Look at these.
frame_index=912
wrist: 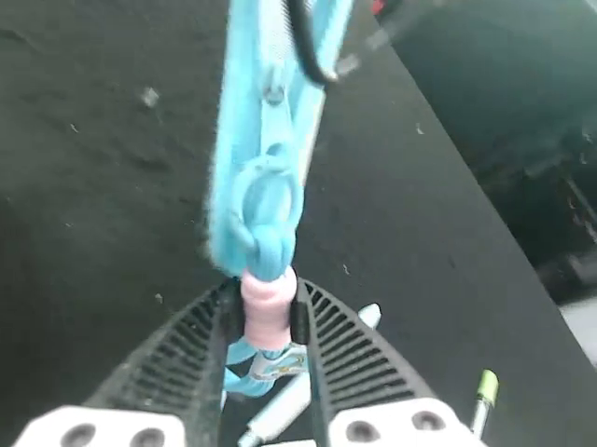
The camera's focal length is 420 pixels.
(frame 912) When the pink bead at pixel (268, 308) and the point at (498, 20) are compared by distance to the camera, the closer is the pink bead at pixel (268, 308).
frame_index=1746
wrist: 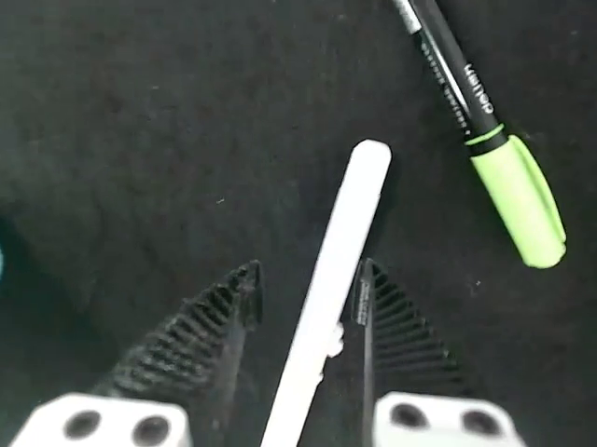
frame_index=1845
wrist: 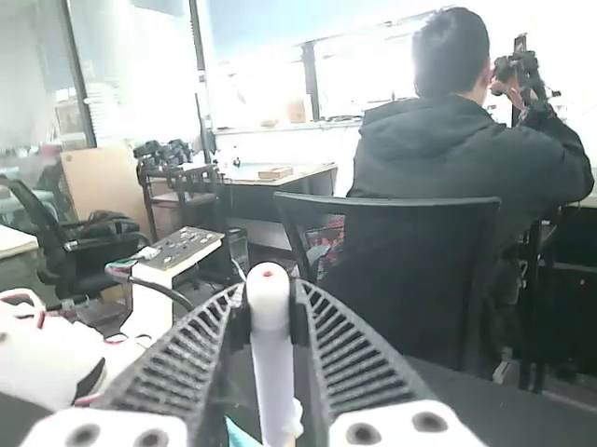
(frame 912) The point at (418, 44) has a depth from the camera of 0.762 meters.
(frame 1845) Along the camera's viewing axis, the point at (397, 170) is 0.847 meters out.
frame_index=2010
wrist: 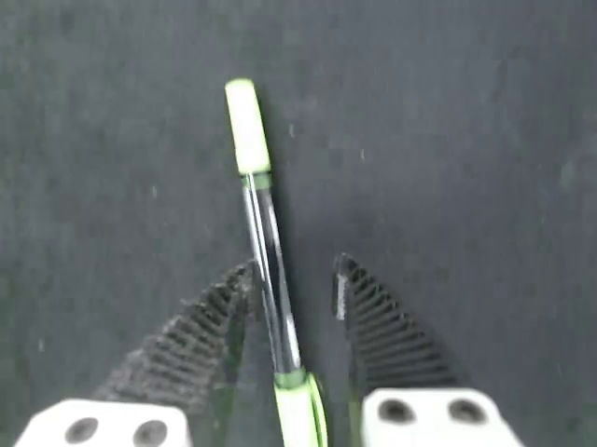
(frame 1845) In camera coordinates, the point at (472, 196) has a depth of 0.763 meters.
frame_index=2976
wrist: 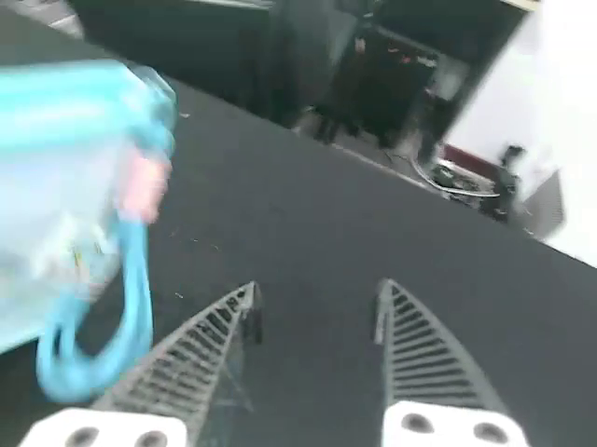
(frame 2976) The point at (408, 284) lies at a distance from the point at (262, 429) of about 0.178 meters.
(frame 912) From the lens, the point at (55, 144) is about 0.262 meters away.
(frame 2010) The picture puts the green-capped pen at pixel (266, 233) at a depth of 0.142 meters.
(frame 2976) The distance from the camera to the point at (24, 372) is 0.270 meters.
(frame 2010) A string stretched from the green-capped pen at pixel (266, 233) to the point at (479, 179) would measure 0.080 meters.
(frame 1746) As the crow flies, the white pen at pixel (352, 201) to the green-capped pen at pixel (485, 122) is 0.045 meters.
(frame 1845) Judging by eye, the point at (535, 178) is 0.738 meters from the camera.
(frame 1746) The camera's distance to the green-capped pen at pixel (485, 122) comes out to 0.126 meters.
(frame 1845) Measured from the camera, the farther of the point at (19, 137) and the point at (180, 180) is the point at (19, 137).
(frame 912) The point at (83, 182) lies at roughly 0.260 meters from the camera.
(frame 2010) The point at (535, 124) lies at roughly 0.154 meters from the camera.
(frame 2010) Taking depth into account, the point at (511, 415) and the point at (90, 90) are 0.196 meters apart.
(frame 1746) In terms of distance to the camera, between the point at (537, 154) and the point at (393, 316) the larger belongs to the point at (537, 154).
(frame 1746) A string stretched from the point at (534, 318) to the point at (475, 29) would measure 0.098 meters.
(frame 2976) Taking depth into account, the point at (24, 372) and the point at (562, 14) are 1.456 meters apart.
